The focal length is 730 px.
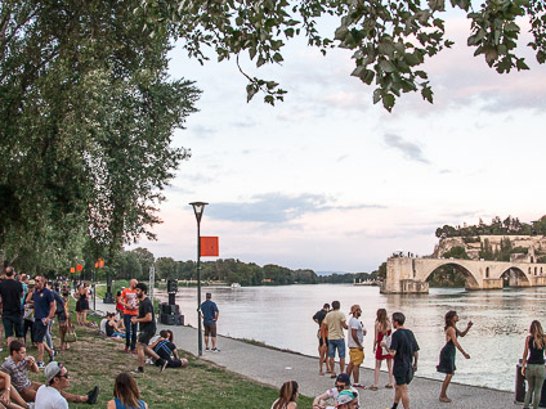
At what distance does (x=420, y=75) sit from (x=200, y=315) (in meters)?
15.1

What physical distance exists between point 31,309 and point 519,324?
34.9 metres

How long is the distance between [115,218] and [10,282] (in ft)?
25.1

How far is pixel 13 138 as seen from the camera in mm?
19758

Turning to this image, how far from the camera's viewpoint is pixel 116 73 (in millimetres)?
21272

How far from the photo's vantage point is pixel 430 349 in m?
29.1

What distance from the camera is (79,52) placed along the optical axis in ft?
64.0

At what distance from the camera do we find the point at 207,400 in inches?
465

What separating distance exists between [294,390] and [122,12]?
14.5m

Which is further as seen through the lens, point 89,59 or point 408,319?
point 408,319

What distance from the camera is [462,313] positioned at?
190ft

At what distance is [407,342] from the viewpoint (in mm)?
11130

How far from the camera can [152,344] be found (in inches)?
625

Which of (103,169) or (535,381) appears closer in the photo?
(535,381)

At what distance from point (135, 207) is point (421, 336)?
20042 mm

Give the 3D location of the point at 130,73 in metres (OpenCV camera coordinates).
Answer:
(-4.05, -3.72, 20.85)

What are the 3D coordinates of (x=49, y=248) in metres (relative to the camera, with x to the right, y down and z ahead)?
(-6.16, 1.23, 20.17)

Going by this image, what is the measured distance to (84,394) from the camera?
37.4 feet

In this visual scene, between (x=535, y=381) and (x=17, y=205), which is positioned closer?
(x=535, y=381)

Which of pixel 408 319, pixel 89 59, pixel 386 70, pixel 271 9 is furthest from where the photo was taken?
pixel 408 319

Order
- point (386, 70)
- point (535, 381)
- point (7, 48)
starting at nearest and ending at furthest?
point (386, 70) → point (535, 381) → point (7, 48)

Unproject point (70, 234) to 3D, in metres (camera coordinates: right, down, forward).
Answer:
(-5.56, 0.83, 20.06)

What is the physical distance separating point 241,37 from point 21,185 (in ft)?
45.5
